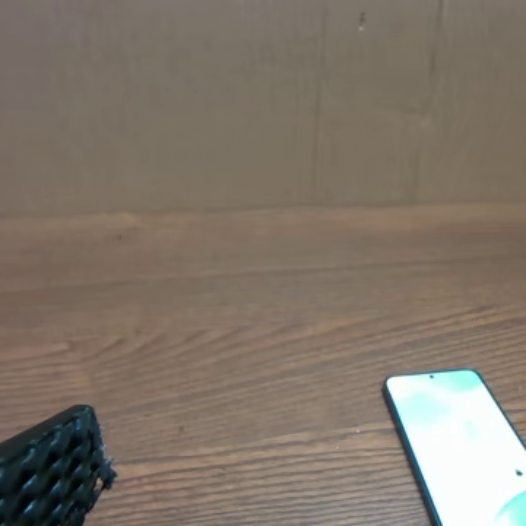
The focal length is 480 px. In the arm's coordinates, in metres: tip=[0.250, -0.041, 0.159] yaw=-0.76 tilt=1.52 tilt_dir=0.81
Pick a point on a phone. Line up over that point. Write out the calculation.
Phone: pixel (485, 487)
Going straight down, the gripper lands: below the picture
Offset right in the picture ≈ 0.104 m
Offset up in the picture ≈ 0.111 m
Picture right, in the arm's axes = (cos(yaw), sin(yaw)) = (cos(-0.76), sin(-0.76)) = (0.725, -0.689)
Picture up, in the arm's axes = (-sin(yaw), cos(yaw)) = (0.689, 0.725)
Move = offset right × picture right + offset up × picture up = 0.104 × (0.725, -0.689) + 0.111 × (0.689, 0.725) = (0.152, 0.009) m
New position = tip + move = (0.250, -0.041) + (0.152, 0.009) = (0.402, -0.032) m
Distance to move = √(0.152² + 0.009²) = 0.152 m
Lined up before moving (within 0.02 m)? 0.152 ≥ 0.02, so no
